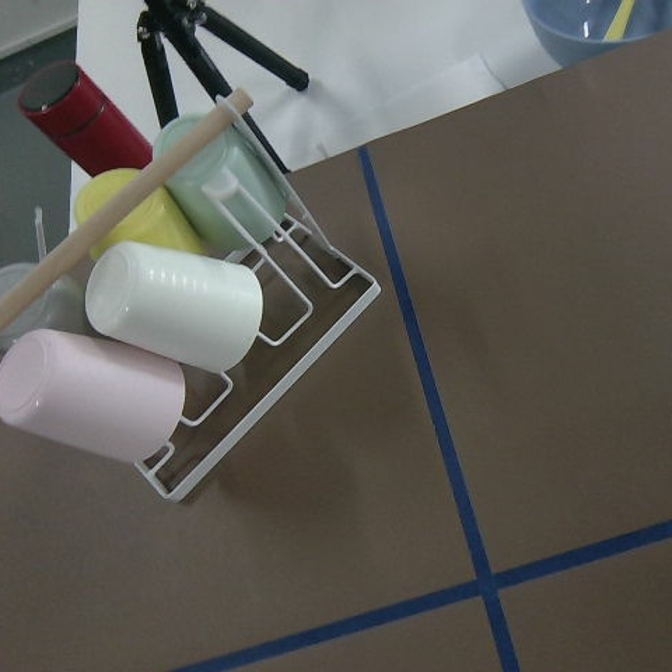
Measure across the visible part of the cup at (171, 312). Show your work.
True span ≈ 6.4 cm
Edges: (161, 354), (186, 254)
Span in pixels = √((186 - 161)² + (354 - 254)²) = 103 px
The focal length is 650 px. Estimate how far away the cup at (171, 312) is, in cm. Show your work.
Depth = focal length × true span / span in pixels = 650 × 6.4 / 103 = 40.4 cm
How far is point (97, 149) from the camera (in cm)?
56.4
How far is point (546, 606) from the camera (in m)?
0.393
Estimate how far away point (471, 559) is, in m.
0.415
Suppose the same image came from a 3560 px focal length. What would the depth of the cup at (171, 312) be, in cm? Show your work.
Depth = focal length × true span / span in pixels = 3560 × 6.4 / 103 = 221.2 cm
